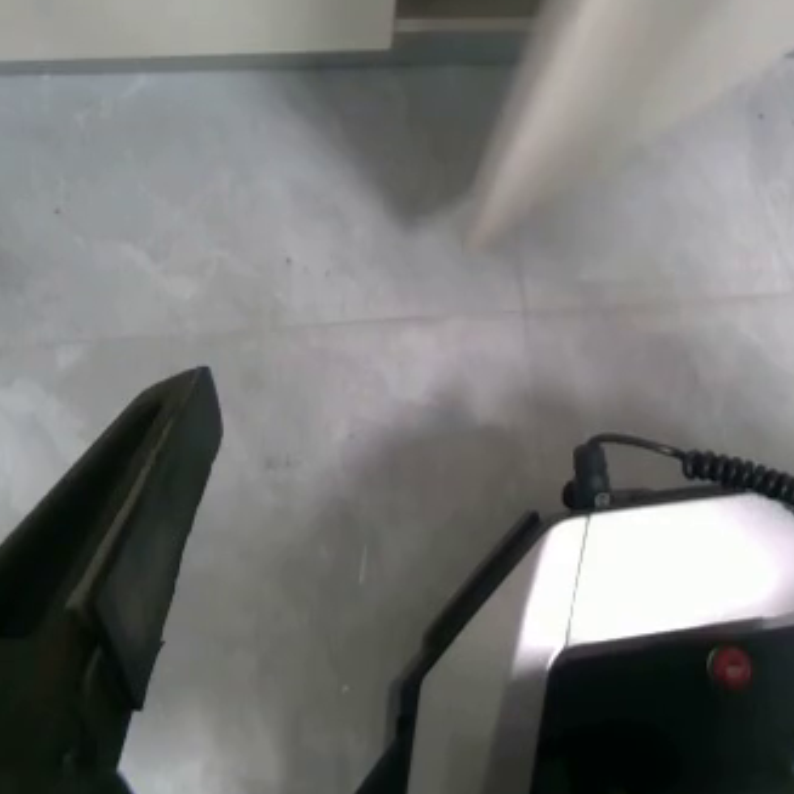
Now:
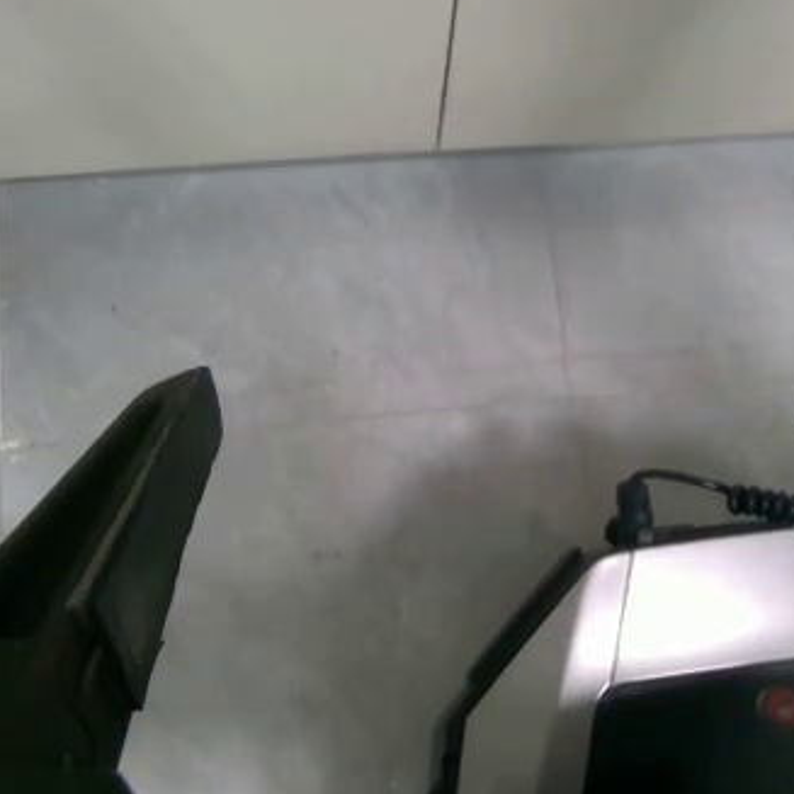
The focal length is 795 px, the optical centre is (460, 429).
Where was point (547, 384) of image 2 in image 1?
[502, 297]
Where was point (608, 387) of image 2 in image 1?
[562, 301]
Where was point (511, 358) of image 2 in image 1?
[466, 270]
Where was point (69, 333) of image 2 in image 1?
[10, 237]
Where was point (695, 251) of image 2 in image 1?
[651, 168]
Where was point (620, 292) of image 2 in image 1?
[575, 207]
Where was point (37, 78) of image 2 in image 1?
out of view
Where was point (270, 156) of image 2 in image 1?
[220, 50]
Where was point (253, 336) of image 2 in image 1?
[204, 243]
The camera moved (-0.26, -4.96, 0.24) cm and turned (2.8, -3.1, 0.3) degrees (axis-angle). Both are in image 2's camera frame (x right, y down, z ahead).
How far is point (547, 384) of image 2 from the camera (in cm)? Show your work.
In image 1: (502, 297)
Lens distortion: small
Corrected for the turn = (502, 297) rotated by (-2.8, 3.1, -0.3) degrees = (544, 336)
Parallax in y = 336 - 384 = -48 px
Pixels from centre = 336 - 429 = -93 px
Depth = (focal length * move down - pixels from centre * move ahead) / parallax = (795 * (-4.96) - (-93) * 0.24) / (-48) = (-3943.2 - (-22.32)) / (-48) = -3920.88 / (-48) = 81.7 cm
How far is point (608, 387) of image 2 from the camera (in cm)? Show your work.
In image 1: (562, 301)
Lens distortion: small
Corrected for the turn = (562, 301) rotated by (-2.8, 3.1, -0.3) degrees = (605, 339)
Parallax in y = 339 - 387 = -48 px
Pixels from centre = 339 - 429 = -90 px
Depth = (focal length * move down - pixels from centre * move ahead) / parallax = (795 * (-4.96) - (-90) * 0.24) / (-48) = (-3943.2 - (-21.6)) / (-48) = -3921.6 / (-48) = 81.7 cm
